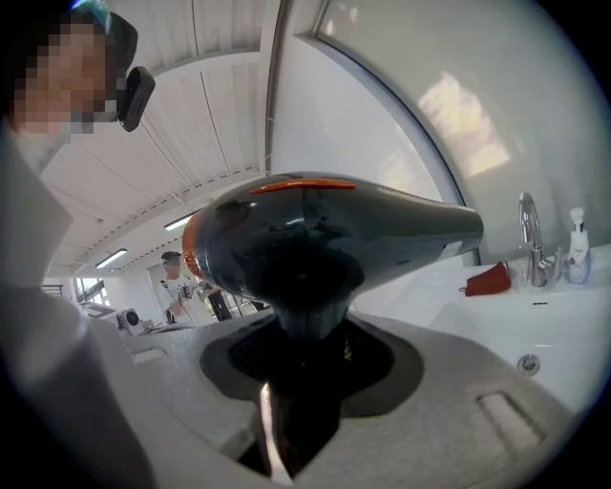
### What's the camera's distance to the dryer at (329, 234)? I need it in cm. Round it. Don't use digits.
seven centimetres

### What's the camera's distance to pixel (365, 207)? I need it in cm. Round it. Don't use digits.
seven centimetres

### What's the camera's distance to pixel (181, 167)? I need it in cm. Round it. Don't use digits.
one hundred sixty centimetres

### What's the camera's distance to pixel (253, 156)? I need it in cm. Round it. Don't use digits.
two hundred seventeen centimetres

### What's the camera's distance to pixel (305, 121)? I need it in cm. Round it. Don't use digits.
ninety-four centimetres

